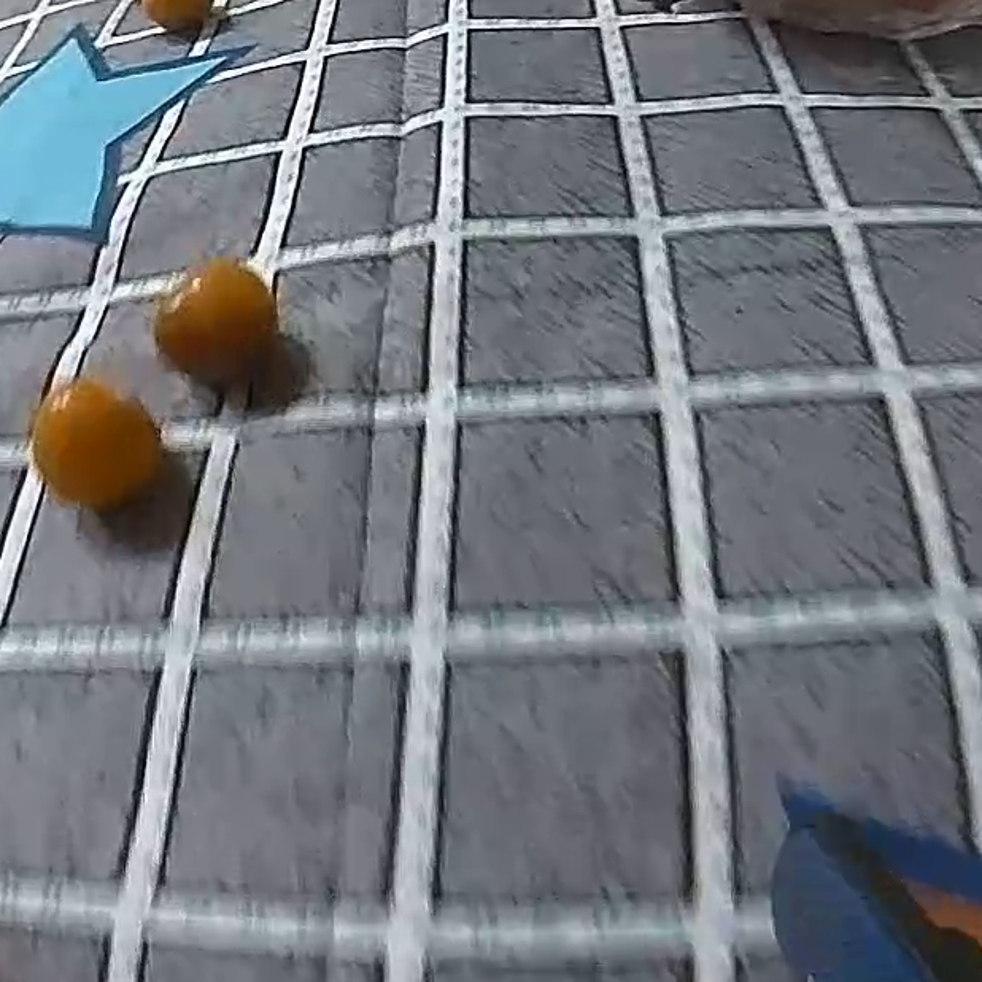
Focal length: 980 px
[request] If the image were flipped only top to bottom, which side of the tan round fruit located at (220, 321) would the blue star located at (34, 164) be on, right or left?
[reply] left
[request] To get the grey checked cloth located at (952, 436) out of the picture by the longest sideways route, do I slide it right or left?
[reply] left
[request] To correct an aim that landed on the blue star located at (34, 164) when the tan round fruit located at (220, 321) was the target, which way in the image should it move, left or right?
[reply] right
